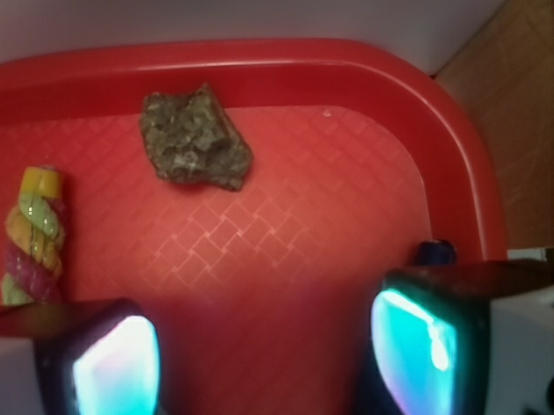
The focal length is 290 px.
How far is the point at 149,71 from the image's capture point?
0.094 meters

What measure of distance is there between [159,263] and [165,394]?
4.3 cm

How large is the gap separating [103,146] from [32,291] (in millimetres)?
54

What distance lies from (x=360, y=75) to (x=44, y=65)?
0.365 ft

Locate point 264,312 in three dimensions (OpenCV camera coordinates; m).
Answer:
(-0.004, 0.036, 0.099)

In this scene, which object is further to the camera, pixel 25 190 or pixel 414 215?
pixel 414 215

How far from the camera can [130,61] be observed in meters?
0.093

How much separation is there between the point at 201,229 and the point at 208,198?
0.011 metres

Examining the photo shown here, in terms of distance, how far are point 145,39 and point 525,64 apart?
0.123 meters

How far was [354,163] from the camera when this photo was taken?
4.41 inches

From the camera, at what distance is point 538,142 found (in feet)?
0.275

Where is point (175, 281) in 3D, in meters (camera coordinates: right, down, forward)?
(-0.034, 0.025, 0.096)

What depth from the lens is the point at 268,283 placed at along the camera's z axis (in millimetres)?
101

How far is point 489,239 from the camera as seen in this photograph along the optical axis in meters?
0.094

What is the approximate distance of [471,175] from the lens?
9.8cm

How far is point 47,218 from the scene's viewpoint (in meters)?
0.086

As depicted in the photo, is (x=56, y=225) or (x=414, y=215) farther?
(x=414, y=215)

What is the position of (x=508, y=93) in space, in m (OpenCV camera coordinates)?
(0.076, -0.038, 0.091)

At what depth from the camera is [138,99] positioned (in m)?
0.101

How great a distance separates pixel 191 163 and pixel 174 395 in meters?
0.075
